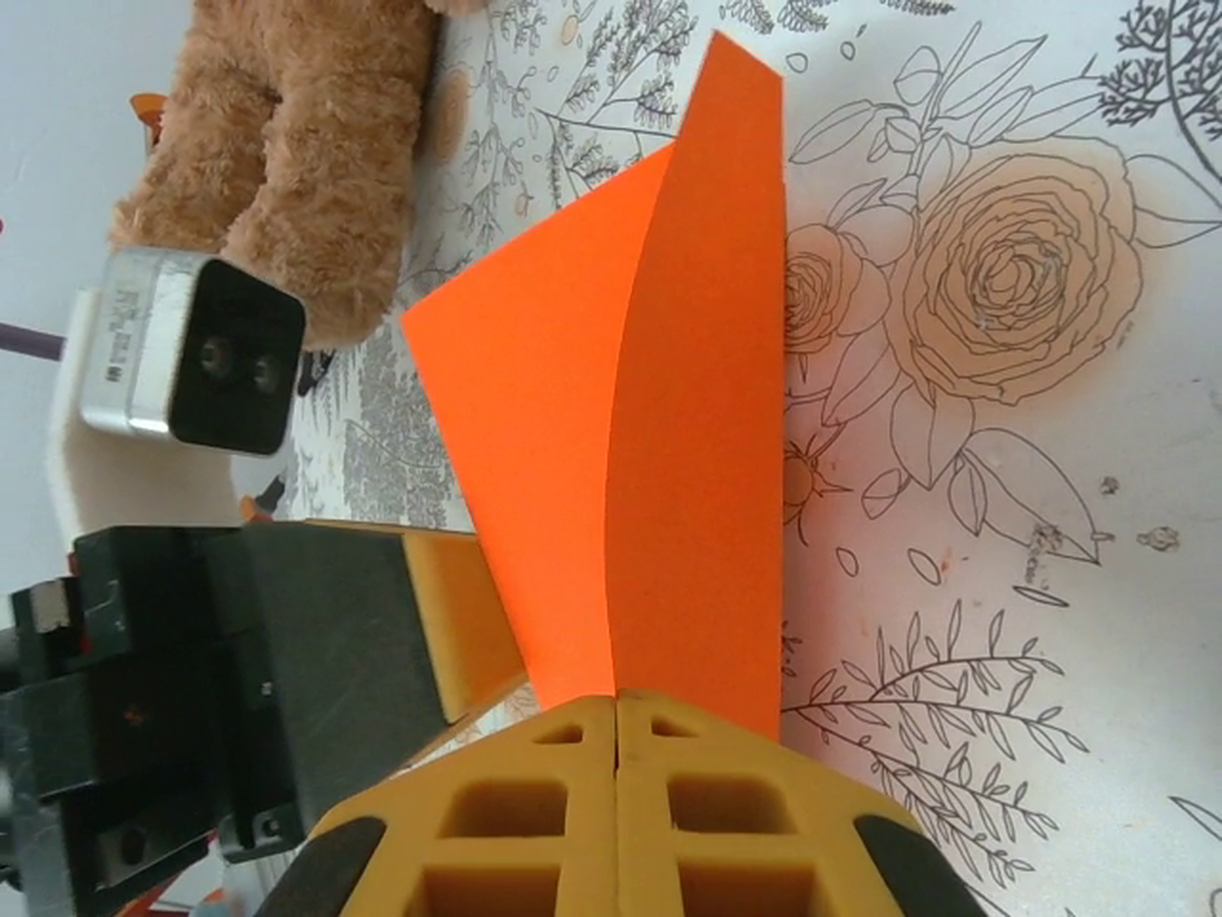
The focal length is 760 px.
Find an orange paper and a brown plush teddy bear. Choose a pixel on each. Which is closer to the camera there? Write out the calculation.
Orange paper: at (600, 367), depth ≈ 11.9 cm
Brown plush teddy bear: at (277, 170), depth ≈ 29.0 cm
Comparison: 11.9 < 29.0
Closer to the camera: orange paper
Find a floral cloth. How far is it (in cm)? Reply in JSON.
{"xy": [1003, 648], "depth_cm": 11.4}
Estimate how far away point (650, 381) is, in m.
0.117
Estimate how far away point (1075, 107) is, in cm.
11.0
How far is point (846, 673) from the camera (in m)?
0.137
